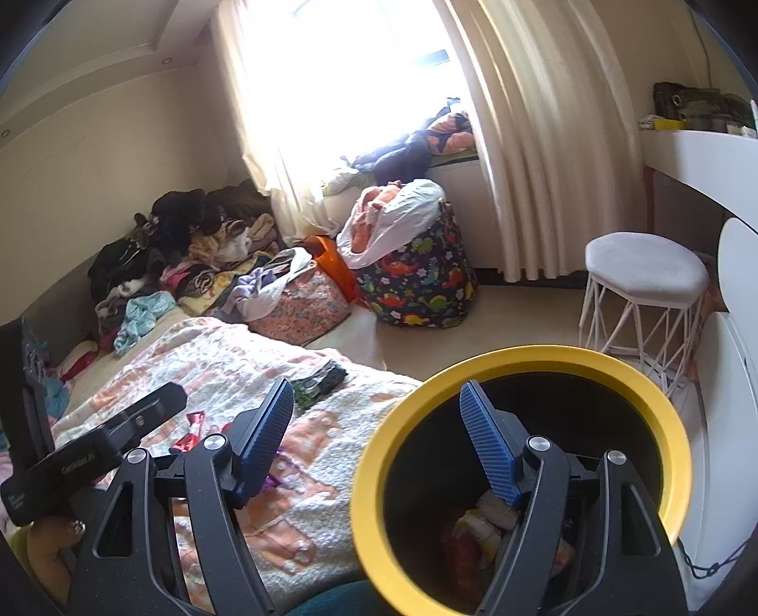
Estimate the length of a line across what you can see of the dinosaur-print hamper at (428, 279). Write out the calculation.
True span ≈ 49.3 cm
Opposite edges: (381, 319), (464, 249)
Span in the image = √((464 - 381)² + (319 - 249)²) = 109 px
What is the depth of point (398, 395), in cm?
31.6
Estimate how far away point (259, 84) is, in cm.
128.2
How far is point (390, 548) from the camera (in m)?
0.148
